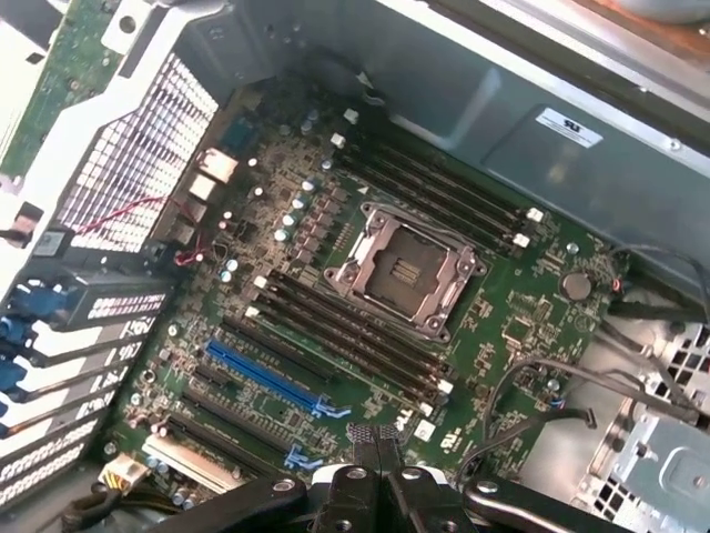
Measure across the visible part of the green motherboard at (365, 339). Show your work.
Real size ≈ 24.6 cm
Edges: (319, 463), (436, 150)
Size in the image = √((436 − 319)² + (463 − 150)²) = 334 px
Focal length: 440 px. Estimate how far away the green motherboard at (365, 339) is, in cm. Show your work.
Depth = focal length × real size ÷ size in the image = 440 × 24.6 ÷ 334 = 32.4 cm
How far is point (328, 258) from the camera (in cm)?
32.4
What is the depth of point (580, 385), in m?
0.322
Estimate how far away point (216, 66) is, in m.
0.250
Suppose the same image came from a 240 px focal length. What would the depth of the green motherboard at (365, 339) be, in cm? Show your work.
Depth = focal length × real size ÷ size in the image = 240 × 24.6 ÷ 334 = 17.7 cm
